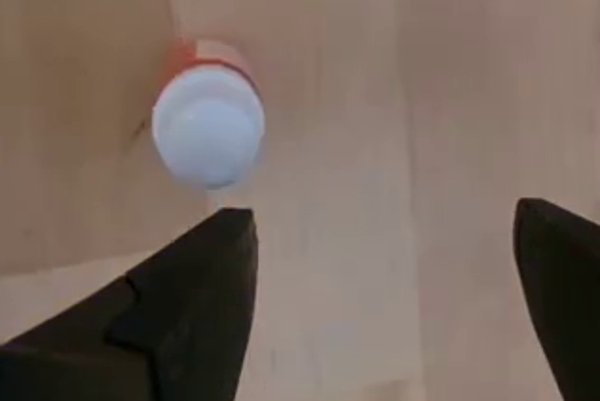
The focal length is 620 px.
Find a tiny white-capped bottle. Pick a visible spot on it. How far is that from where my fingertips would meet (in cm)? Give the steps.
Where the fingertips would meet: at (389, 221), depth: about 10.9 cm
Tiny white-capped bottle: at (206, 124), depth: about 8.8 cm
Forward = object depth - fingertip depth = 8.8 - 10.9 = -2.1 cm
Right of the fingertips: about -2.8 cm
Down from the fingertips: about -1.7 cm
Straight-line distance = sqrt(forward^2 + right^2 + down^2) = sqrt((-2.1)^2 + (-2.8)^2 + (-1.7)^2) = 3.9 cm
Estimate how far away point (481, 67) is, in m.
0.14
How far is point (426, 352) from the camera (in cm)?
15.6
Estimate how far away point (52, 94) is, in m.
0.12
